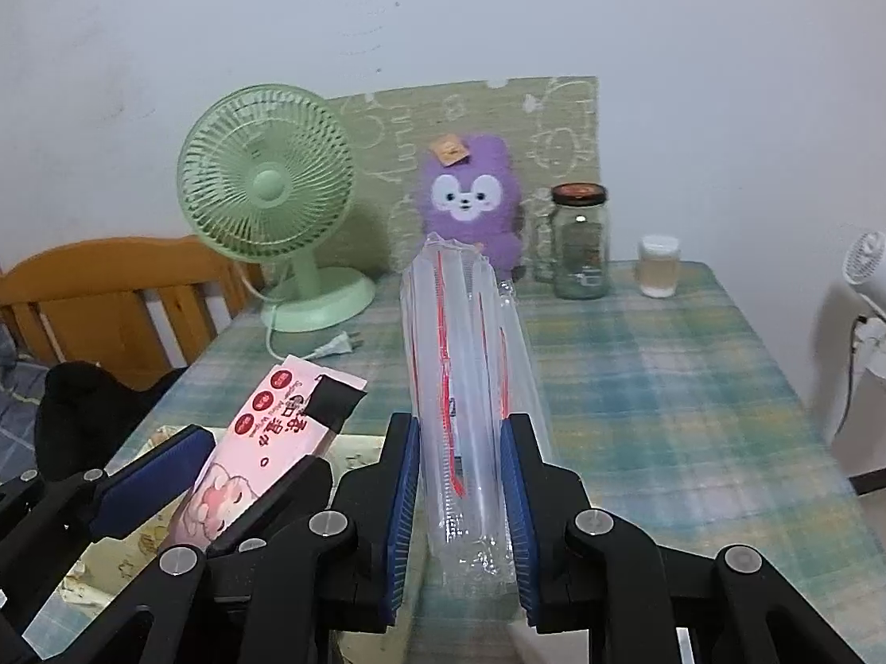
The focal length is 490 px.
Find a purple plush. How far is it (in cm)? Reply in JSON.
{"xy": [468, 201], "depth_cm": 61.9}
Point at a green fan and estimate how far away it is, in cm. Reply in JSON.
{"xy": [265, 161], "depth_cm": 49.4}
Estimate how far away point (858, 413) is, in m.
0.818
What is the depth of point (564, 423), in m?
0.423
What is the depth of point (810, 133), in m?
0.578
